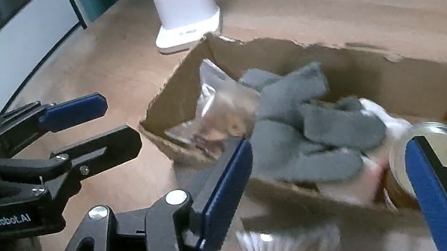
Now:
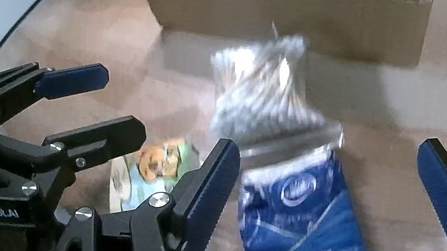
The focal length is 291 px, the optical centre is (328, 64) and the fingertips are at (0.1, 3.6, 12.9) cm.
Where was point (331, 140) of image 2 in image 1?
out of view
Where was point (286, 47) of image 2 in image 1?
[321, 240]
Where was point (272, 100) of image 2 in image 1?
out of view
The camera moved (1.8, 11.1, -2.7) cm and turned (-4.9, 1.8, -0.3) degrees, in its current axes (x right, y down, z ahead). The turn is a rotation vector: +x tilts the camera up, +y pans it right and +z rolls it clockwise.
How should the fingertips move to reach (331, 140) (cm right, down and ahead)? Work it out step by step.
In image 1: out of view, so can't triangulate
Estimated depth ≈ 16.3 cm
Right of the camera = (x - centre x) · depth / focal length = (331 - 328) · 16.3 / 291 = 0.2 cm
Down from the camera = (y - centre y) · depth / focal length = (140 - 64) · 16.3 / 291 = 4.3 cm
Offset = (right, down, depth) - fingertips = (0.2, 4.3, 16.3) - (0.1, 3.6, 12.9) = (0.1, 0.7, 3.4) cm
Would closing now pinch that exact spot? no
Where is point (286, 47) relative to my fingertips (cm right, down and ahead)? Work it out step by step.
In image 1: (321, 240)
Lens distortion: too large to triangulate
Estimated depth ≈ 20.0 cm
Right of the camera = (x - centre x) · depth / focal length = (286 - 328) · 20.0 / 291 = -2.9 cm
Down from the camera = (y - centre y) · depth / focal length = (47 - 64) · 20.0 / 291 = -1.2 cm
Offset = (right, down, depth) - fingertips = (-2.9, -1.2, 20.0) - (0.1, 3.6, 12.9) = (-3.0, -4.8, 7.1) cm
Would closing now pinch that exact spot? no
